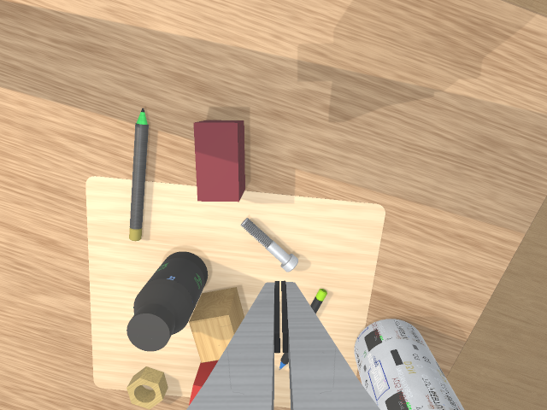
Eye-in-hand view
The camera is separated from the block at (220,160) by 276 mm.
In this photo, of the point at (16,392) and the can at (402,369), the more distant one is the point at (16,392).
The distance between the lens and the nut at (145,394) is 378 mm.
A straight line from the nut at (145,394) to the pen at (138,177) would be 224 mm long.
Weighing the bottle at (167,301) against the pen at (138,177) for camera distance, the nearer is the bottle.
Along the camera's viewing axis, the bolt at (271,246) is 325 mm out.
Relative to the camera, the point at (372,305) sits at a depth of 350 mm.
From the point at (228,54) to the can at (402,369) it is 279 mm.
